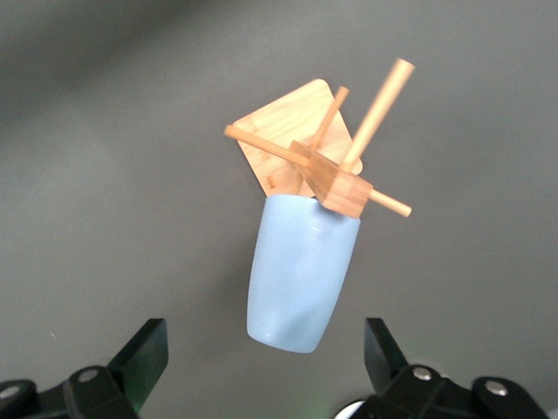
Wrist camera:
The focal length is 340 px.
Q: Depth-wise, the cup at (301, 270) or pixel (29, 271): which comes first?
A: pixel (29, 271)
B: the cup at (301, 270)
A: B
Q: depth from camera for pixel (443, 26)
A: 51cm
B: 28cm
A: A
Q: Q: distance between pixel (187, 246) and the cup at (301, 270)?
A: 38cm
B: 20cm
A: A
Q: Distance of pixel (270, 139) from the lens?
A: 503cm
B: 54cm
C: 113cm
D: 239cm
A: B
